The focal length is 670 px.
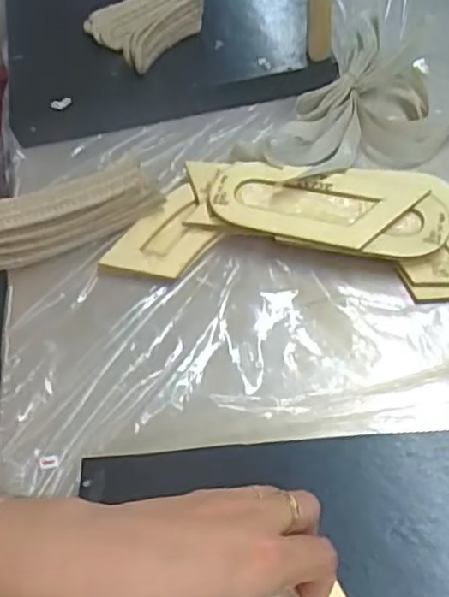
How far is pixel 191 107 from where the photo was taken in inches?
24.13

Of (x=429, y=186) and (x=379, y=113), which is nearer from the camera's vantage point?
(x=429, y=186)

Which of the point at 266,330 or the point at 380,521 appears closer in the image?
the point at 380,521

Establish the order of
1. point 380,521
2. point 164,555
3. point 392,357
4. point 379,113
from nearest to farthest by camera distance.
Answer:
point 164,555, point 380,521, point 392,357, point 379,113

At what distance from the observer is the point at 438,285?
477 mm

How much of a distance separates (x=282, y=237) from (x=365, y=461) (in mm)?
184

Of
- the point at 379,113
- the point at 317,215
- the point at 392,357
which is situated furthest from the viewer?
the point at 379,113

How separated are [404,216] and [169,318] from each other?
189 millimetres

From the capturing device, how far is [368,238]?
48.8 centimetres

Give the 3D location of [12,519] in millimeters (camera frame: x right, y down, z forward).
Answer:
(-89, 93, 283)

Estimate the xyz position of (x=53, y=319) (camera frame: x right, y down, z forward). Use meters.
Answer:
(-0.125, 0.016, 0.497)

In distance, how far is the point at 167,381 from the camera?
17.79 inches

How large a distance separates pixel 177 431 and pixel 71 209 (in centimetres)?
19.5

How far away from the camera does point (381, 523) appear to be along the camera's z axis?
0.365 metres

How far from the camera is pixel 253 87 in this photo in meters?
0.610

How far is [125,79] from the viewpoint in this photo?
0.629 metres

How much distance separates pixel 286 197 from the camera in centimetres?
51.6

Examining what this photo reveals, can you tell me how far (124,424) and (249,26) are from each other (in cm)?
41.5

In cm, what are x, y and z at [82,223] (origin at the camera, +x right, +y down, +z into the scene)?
(-10.8, -5.7, 51.9)

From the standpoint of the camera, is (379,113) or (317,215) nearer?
(317,215)

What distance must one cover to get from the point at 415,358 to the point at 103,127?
1.122ft

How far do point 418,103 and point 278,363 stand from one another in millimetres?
302

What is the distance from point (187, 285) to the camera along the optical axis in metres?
0.503
